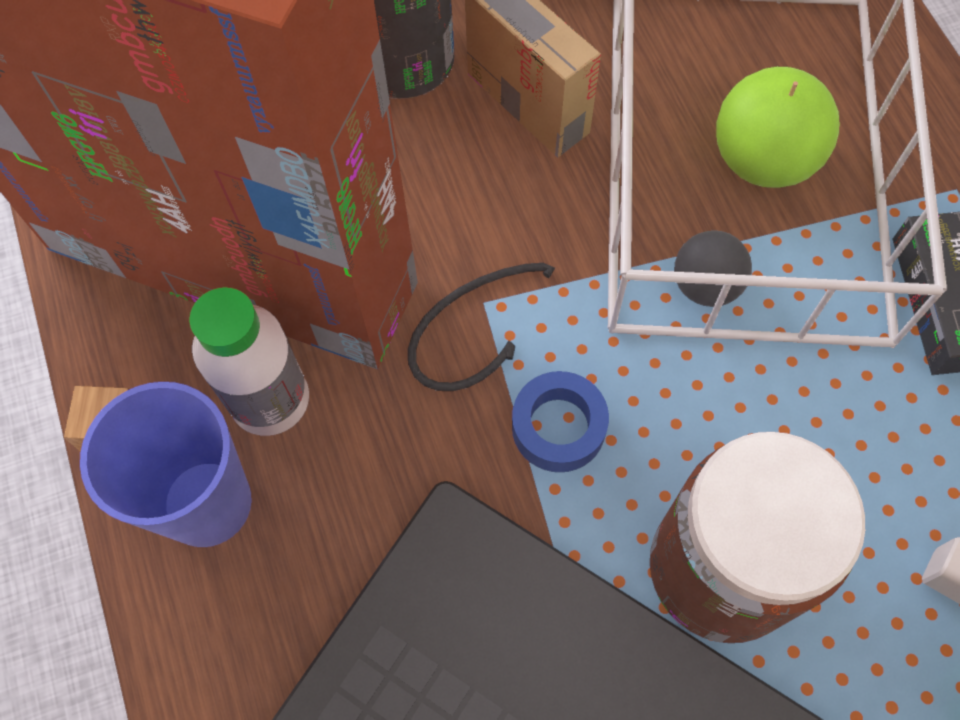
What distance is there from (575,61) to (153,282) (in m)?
0.270

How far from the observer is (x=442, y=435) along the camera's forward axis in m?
0.579

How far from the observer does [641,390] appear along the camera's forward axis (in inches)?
23.08

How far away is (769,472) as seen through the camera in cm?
44.5

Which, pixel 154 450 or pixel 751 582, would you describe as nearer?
pixel 751 582

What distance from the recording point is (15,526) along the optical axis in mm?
1324

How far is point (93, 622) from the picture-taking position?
4.191 ft

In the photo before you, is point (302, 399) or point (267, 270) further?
point (302, 399)

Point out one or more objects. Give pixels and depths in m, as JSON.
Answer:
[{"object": "box", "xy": [533, 68], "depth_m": 0.594}]

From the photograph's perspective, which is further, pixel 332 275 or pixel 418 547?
pixel 418 547

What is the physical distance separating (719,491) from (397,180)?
209 mm

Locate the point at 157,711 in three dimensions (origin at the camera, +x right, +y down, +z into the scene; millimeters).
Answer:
(-161, 176, 526)

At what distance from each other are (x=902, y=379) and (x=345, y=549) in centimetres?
32.1

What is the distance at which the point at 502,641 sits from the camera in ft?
1.722

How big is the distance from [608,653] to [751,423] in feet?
0.495

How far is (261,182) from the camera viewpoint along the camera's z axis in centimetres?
43.2

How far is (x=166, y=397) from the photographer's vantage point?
1.642ft

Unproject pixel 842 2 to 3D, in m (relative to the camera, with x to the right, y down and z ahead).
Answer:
(0.235, -0.232, 0.681)
